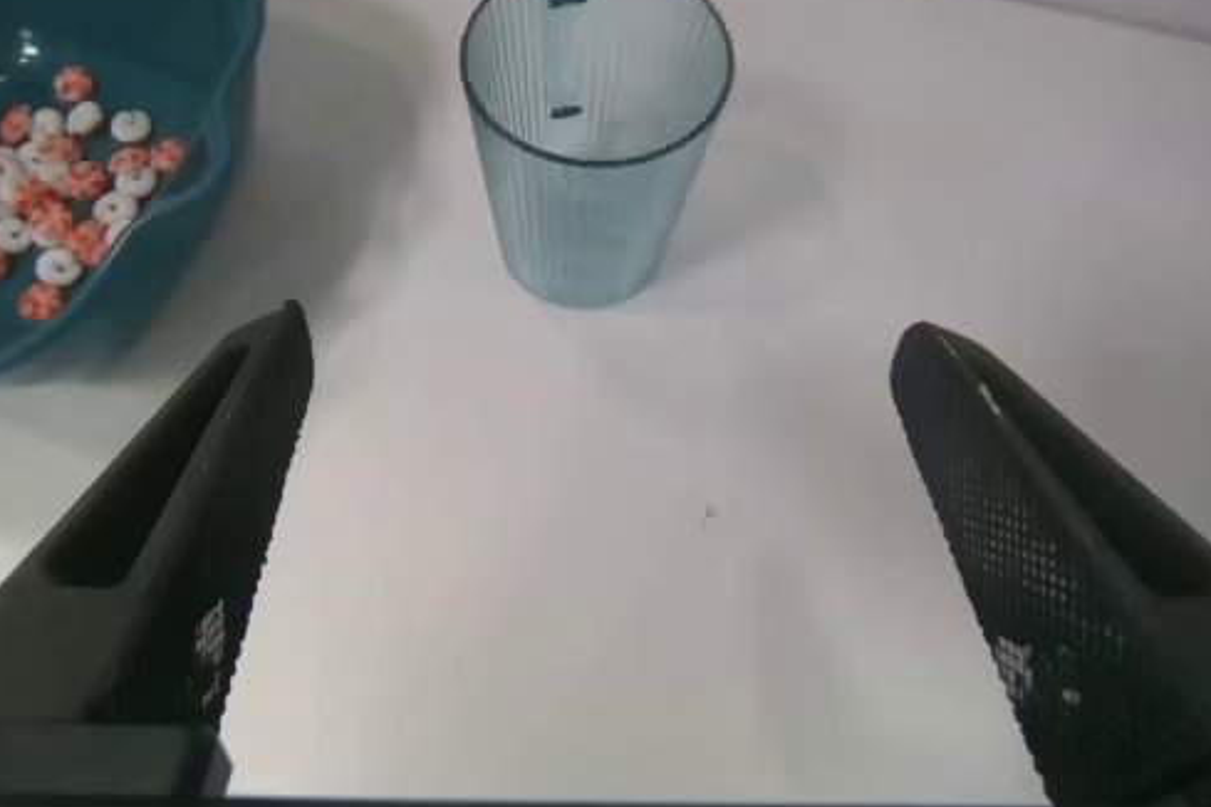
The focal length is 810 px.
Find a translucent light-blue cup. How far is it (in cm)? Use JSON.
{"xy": [593, 48], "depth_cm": 30.3}
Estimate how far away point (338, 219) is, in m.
0.355
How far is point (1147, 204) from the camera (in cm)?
36.0
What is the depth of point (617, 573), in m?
0.298
